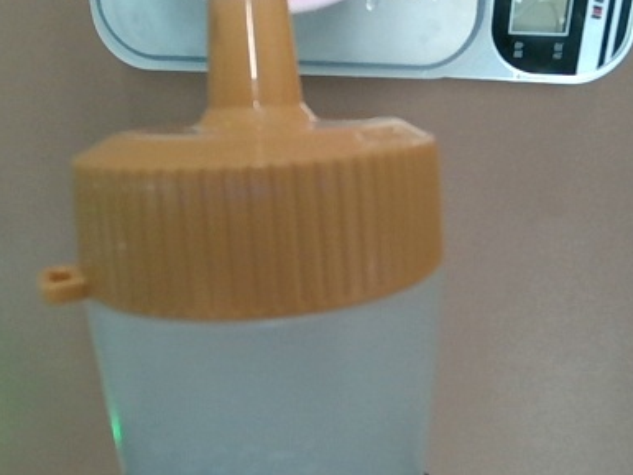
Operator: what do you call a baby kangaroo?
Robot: a baby kangaroo is called a joey.
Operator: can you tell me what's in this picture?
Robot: a close-up of a translucent squeeze bottle with an orange-brown nozzle cap, with part of a silver digital scale behind it on a brown surface.
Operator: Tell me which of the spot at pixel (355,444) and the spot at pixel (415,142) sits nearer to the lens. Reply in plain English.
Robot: The nearer one is the spot at pixel (355,444).
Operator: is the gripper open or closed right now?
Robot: can't tell, since no gripper fingers are visible in the photo.
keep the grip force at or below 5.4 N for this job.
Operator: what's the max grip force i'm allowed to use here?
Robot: 5.4 N
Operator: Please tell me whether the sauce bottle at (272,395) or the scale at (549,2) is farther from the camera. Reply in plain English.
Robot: The scale.
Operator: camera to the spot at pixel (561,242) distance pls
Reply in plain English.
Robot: Maybe 11.3 in.
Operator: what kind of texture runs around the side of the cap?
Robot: vertical ridges
